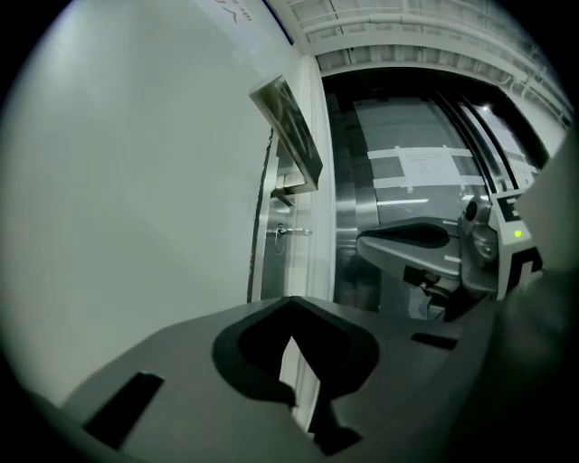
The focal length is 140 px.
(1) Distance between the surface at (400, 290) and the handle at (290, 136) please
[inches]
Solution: ~26.2 in
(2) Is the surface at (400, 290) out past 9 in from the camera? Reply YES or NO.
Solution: YES
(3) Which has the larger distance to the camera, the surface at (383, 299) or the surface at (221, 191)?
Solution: the surface at (383, 299)
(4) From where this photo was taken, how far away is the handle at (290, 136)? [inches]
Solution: ~3.8 in
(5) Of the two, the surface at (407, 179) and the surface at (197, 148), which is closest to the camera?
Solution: the surface at (197, 148)
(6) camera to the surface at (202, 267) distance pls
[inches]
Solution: ~3.6 in
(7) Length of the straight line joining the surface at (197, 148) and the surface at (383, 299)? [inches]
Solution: ~27.4 in
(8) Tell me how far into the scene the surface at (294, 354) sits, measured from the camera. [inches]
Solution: ~6.8 in
